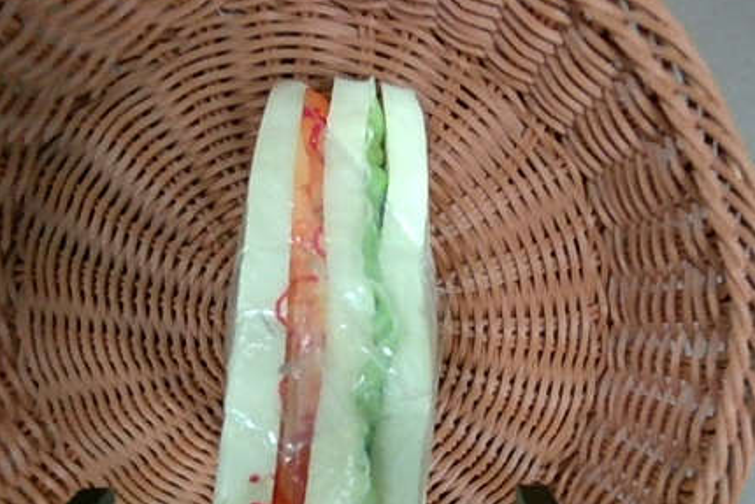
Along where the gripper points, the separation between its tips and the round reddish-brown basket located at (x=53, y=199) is 0.089 meters.
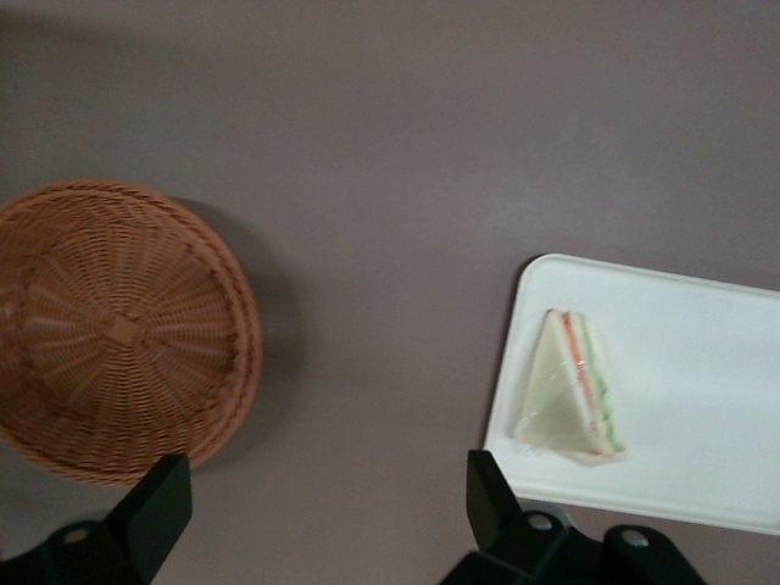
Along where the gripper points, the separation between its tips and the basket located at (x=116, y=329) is 0.314 meters.
